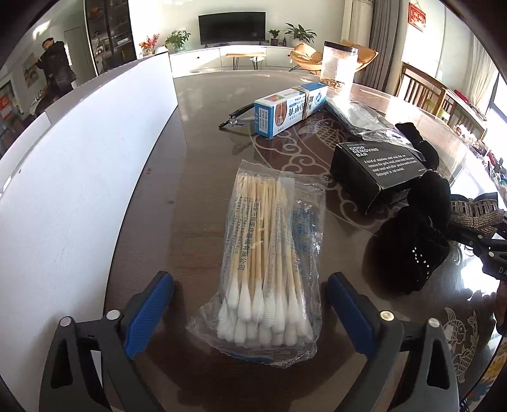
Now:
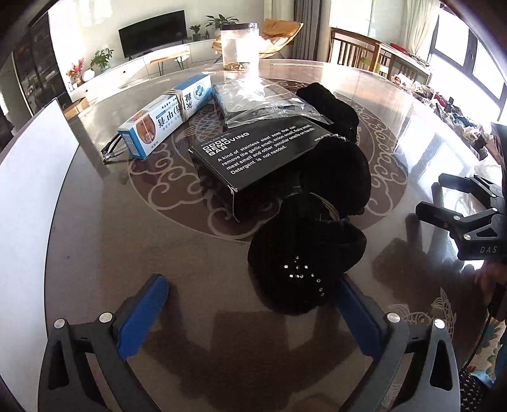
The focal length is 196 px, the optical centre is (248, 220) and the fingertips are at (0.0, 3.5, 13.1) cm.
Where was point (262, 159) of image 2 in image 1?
[392, 172]
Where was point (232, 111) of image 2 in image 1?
[358, 126]
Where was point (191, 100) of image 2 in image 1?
[312, 103]
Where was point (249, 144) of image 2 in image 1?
[381, 158]
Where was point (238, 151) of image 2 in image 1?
[375, 160]
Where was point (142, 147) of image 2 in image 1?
[273, 126]
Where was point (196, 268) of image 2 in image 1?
[333, 247]
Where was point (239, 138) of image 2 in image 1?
[372, 150]
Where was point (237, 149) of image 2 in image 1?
[374, 158]
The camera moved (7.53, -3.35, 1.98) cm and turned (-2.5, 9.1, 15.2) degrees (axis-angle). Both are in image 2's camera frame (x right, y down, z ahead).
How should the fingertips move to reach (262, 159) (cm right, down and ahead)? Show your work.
In image 1: (392, 172)
Lens distortion: too large to triangulate
Depth by eye: about 12.2 cm
Right of the camera = (x - centre x) * depth / focal length = (262 - 248) * 12.2 / 196 = 0.9 cm
Down from the camera = (y - centre y) * depth / focal length = (159 - 220) * 12.2 / 196 = -3.8 cm
From the fingertips = (right, down, depth) - fingertips = (0.9, -3.8, 12.2) - (0.0, 3.5, 13.1) = (0.9, -7.3, -0.9) cm
Is that point where the fingertips would close? no
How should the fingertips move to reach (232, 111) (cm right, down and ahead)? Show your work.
In image 1: (358, 126)
Lens distortion: too large to triangulate
Depth by eye: about 17.4 cm
Right of the camera: about -1.7 cm
Down from the camera: about -10.9 cm
From the fingertips = (right, down, depth) - fingertips = (-1.7, -10.9, 17.4) - (0.0, 3.5, 13.1) = (-1.7, -14.4, 4.3) cm
Is that point where the fingertips would close? no
